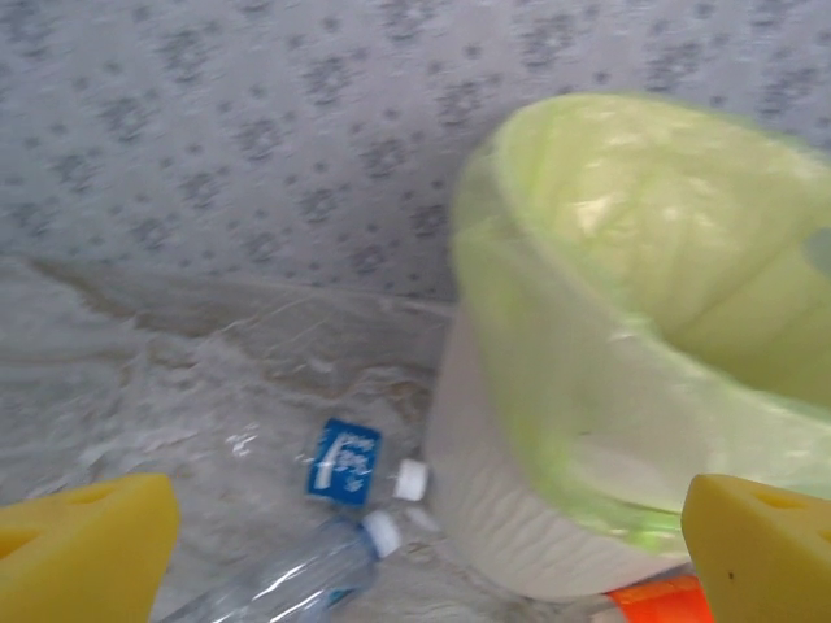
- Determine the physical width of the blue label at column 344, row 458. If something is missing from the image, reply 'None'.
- 4.5 cm
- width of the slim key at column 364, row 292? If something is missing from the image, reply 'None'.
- None
